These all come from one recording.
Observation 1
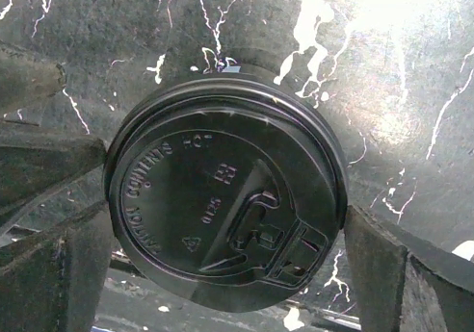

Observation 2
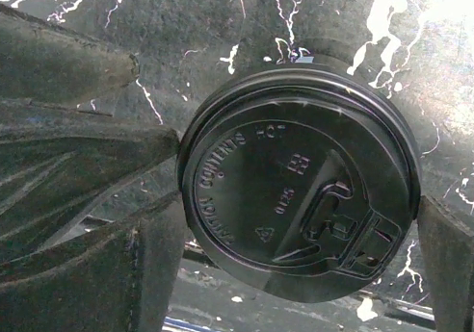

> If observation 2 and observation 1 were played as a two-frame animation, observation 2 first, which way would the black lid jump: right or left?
Left.
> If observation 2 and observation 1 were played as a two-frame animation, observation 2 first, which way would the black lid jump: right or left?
Left.
